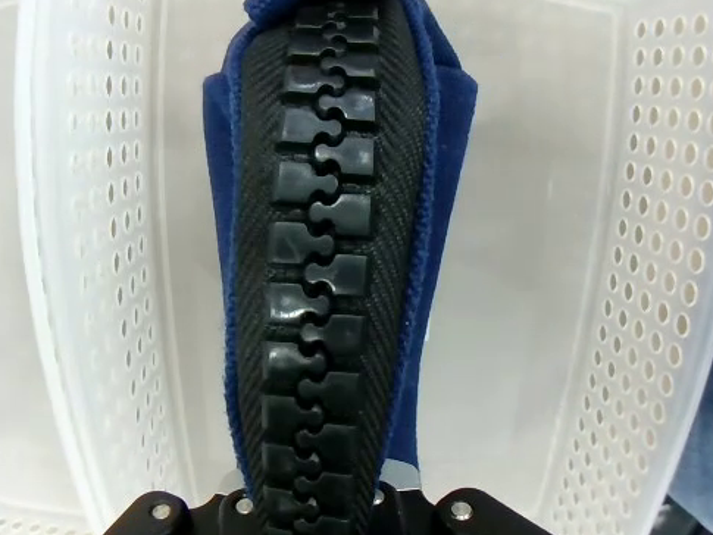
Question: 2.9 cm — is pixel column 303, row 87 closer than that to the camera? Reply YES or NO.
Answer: NO.

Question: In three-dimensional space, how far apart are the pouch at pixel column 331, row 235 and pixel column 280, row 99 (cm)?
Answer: 1.9 cm.

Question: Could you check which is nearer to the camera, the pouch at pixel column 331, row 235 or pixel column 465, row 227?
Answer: The pouch at pixel column 331, row 235.

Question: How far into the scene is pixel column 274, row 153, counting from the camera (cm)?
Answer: 6.5 cm.

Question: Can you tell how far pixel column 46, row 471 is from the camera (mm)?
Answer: 277 mm.

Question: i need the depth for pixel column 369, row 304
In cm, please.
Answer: 6.6 cm.

